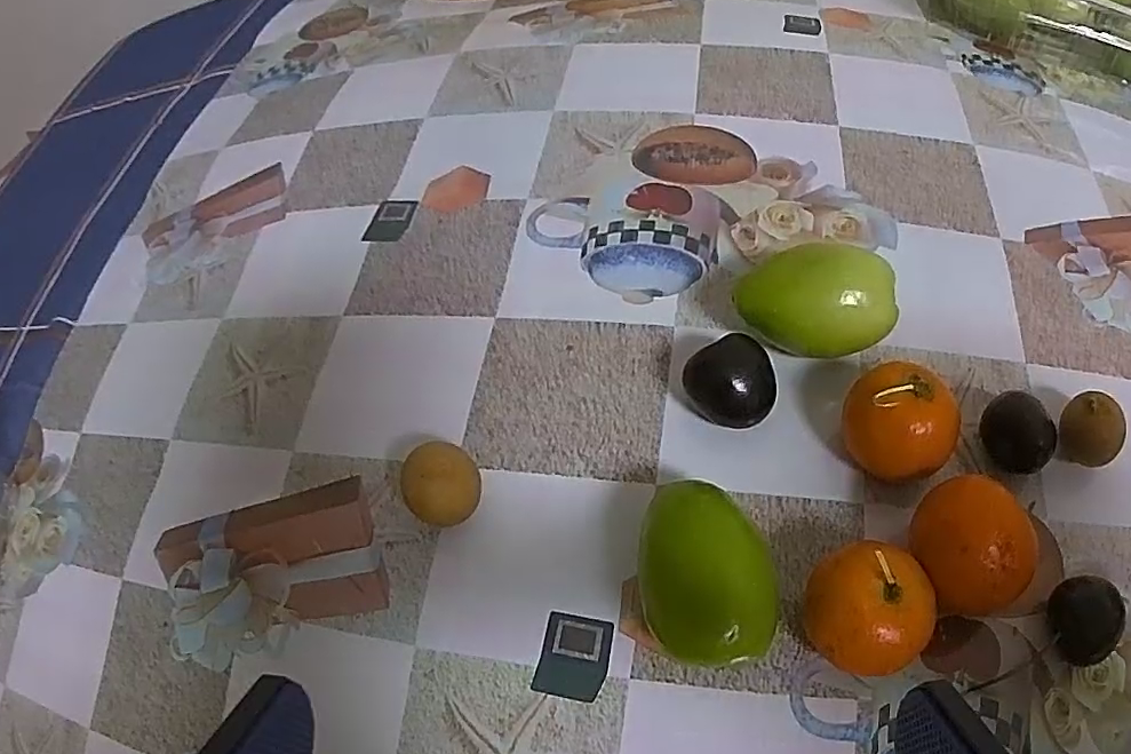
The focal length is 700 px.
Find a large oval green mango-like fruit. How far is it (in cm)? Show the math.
Pixel: (702, 560)
Opposite edges: (638, 573), (774, 573)
Size in the image = 774 - 638 = 136 px
True size ≈ 3.5 cm
Distance from the camera = focal length * true size / size in the image = 700 * 3.5 / 136 = 18.0 cm
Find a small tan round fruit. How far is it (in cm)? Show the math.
Pixel: (443, 487)
Opposite edges: (440, 441), (440, 526)
Size in the image = 526 - 441 = 85 px
True size ≈ 2.6 cm
Distance from the camera = focal length * true size / size in the image = 700 * 2.6 / 85 = 21.4 cm
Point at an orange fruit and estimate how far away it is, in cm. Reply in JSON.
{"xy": [970, 529], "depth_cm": 16.7}
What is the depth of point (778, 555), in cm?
20.3
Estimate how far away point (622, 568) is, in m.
0.207
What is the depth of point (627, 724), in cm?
18.7
